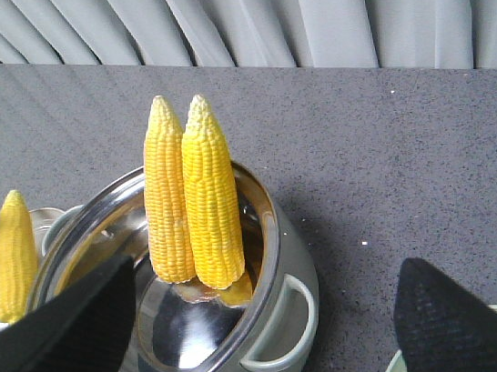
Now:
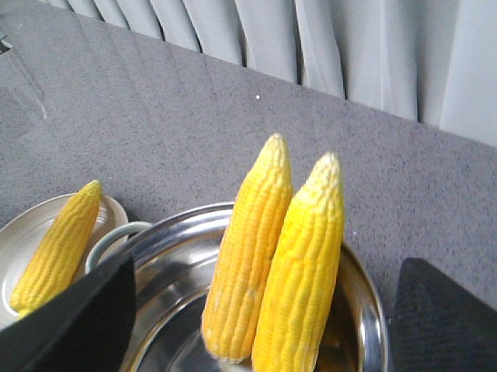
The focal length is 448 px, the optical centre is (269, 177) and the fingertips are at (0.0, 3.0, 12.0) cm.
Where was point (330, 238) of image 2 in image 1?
[217, 156]
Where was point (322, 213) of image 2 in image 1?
[204, 139]
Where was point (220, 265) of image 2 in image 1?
[148, 210]
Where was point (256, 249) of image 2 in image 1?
[170, 187]
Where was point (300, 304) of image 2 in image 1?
[212, 213]
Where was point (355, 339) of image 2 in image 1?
[261, 230]
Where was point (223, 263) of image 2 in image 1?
[149, 208]
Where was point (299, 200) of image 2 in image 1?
[186, 136]
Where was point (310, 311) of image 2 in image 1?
[222, 216]
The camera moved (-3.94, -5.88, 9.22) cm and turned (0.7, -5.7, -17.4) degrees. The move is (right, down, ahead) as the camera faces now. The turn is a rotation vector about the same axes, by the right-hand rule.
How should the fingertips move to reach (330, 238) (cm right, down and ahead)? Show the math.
Match in image 1: (217, 156)
Lens distortion: small
Without the rotation = (217, 156) rotated by (-0.7, 5.7, 17.4) degrees = (269, 154)
Shift in y = 154 − 238 = -84 px
Pixels from centre = 154 − 177 = -23 px
Depth = (focal length × move down − pixels from centre × move ahead) ÷ shift = (448 × (-5.88) − (-23) × 9.22) ÷ (-84) = (-2634.24 − (-212.06)) ÷ (-84) = -2422.18 ÷ (-84) = 28.8 cm
Right of the camera = (x − centre x) × depth ÷ focal length = (330 − 269) × 28.8 ÷ 448 = 3.9 cm
Down from the camera = (y − centre y) × depth ÷ focal length = (238 − 177) × 28.8 ÷ 448 = 3.9 cm
Offset = (right, down, depth) − fingertips = (3.9, 3.9, 28.8) − (0.0, 3.0, 12.0) = (3.9, 0.9, 16.8) cm
Between the fingers? no
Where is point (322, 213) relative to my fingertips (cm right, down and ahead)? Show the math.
Match in image 1: (204, 139)
Lens distortion: small
Without the rotation = (204, 139) rotated by (-0.7, 5.7, 17.4) degrees = (262, 134)
Shift in y = 134 − 213 = -79 px
Pixels from centre = 134 − 177 = -43 px
Depth = (focal length × move down − pixels from centre × move ahead) ÷ shift = (448 × (-5.88) − (-43) × 9.22) ÷ (-79) = (-2634.24 − (-396.46)) ÷ (-79) = -2237.78 ÷ (-79) = 28.3 cm
Right of the camera = (x − centre x) × depth ÷ focal length = (322 − 269) × 28.3 ÷ 448 = 3.3 cm
Down from the camera = (y − centre y) × depth ÷ focal length = (213 − 177) × 28.3 ÷ 448 = 2.3 cm
Offset = (right, down, depth) − fingertips = (3.3, 2.3, 28.3) − (0.0, 3.0, 12.0) = (3.3, -0.7, 16.3) cm
Between the fingers? no
